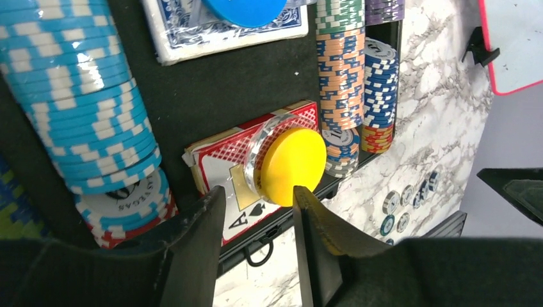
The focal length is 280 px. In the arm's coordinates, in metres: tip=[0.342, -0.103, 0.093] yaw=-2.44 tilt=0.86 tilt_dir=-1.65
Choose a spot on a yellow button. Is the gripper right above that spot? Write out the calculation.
Yellow button: at (294, 158)
Going straight down, the gripper lands at: (246, 184)
Error right in the image ~ 0.026 m
Error up in the image ~ 0.012 m
Image right, in the arm's axes = (cos(yaw), sin(yaw)) = (cos(-2.44), sin(-2.44)) = (-0.764, -0.645)
Image up, in the arm's axes = (-sin(yaw), cos(yaw)) = (0.645, -0.764)
Move = error right * image right + error up * image up = 0.026 * (-0.764, -0.645) + 0.012 * (0.645, -0.764) = (-0.012, -0.026) m
Goal = tip + move = (0.342, -0.103) + (-0.012, -0.026) = (0.330, -0.129) m
Length of the move = sqrt((-0.012)**2 + (-0.026)**2) = 0.029 m
Lined up (within 0.02 m)? 0.029 >= 0.02, so no
